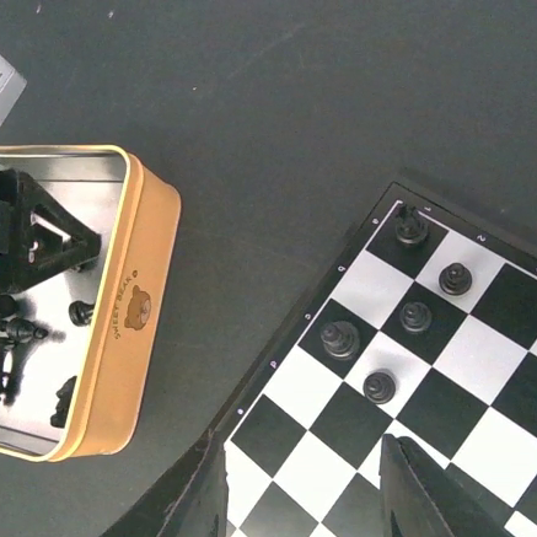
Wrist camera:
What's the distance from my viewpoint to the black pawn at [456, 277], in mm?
235 mm
